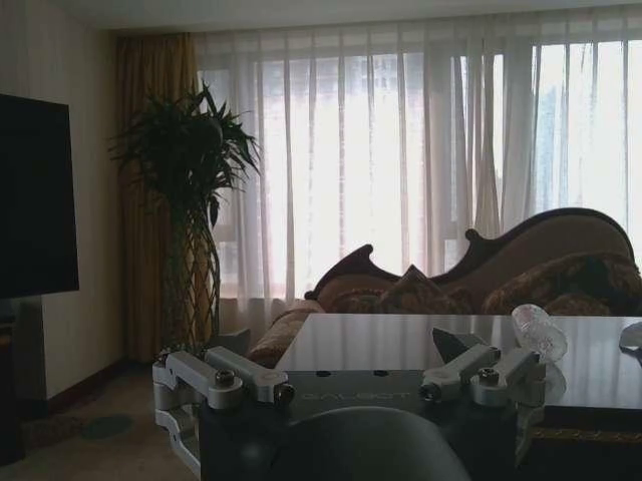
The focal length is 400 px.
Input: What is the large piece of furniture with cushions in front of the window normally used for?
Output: sitting or lounging
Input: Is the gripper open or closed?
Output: The gripper is open, with its fingers spread apart.
Input: Estimate the true distance between the point at (297, 49) and the point at (472, 284). Tell me briefly.
Output: 6.3 feet
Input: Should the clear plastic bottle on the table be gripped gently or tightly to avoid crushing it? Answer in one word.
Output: gently
Input: How far is the tabletop seen at (401, 342) from where the picture was taken? Tell me briefly.
Output: About 2.2 feet from the camera.
Input: Find the real distance, not the image one, between the point at (456, 185) and the point at (185, 66). Answer in a sentence.
Output: That's roughly 6.5 feet.
Input: Distance, the point at (428, 45) to the tabletop seen at (401, 342)? Tell me briefly.
Output: Approximately 8.1 feet.
